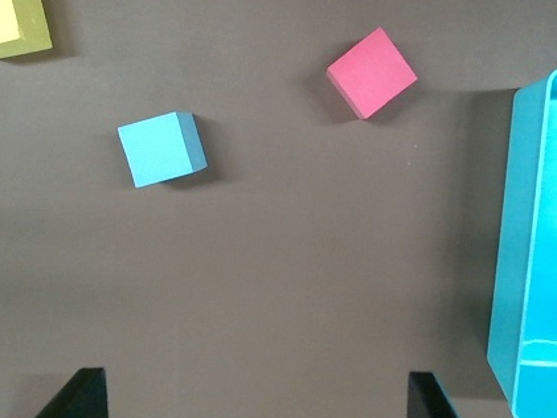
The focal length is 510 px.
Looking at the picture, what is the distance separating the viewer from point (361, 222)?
54.9 centimetres

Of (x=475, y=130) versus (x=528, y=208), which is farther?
(x=475, y=130)

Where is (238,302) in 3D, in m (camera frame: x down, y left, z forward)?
(0.103, 0.044, 0.573)

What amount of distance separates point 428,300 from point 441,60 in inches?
10.12

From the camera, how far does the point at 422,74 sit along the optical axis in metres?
0.519

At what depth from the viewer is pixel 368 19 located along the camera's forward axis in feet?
1.685

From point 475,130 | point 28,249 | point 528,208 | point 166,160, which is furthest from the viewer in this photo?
point 28,249

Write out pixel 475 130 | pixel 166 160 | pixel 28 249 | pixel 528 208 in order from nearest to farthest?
pixel 528 208, pixel 166 160, pixel 475 130, pixel 28 249

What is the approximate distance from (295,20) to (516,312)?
0.355 meters

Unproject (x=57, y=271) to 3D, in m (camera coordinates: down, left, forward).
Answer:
(0.070, 0.247, 0.582)

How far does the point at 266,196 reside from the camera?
1.809ft

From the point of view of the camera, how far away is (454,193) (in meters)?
0.537

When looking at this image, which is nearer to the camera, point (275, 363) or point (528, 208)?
point (528, 208)

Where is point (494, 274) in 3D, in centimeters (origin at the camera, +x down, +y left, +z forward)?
(7.1, -23.4, 54.8)

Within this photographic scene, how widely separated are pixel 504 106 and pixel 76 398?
1.653 feet

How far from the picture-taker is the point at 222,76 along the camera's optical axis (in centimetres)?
53.4

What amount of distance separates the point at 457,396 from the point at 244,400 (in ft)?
0.792

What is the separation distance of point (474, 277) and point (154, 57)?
1.359 feet

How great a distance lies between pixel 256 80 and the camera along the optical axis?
532 millimetres

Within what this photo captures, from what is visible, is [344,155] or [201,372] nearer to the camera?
[344,155]

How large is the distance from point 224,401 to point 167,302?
0.133 meters

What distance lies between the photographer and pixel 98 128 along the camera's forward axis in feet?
1.811

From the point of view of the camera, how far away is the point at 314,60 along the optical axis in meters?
0.524
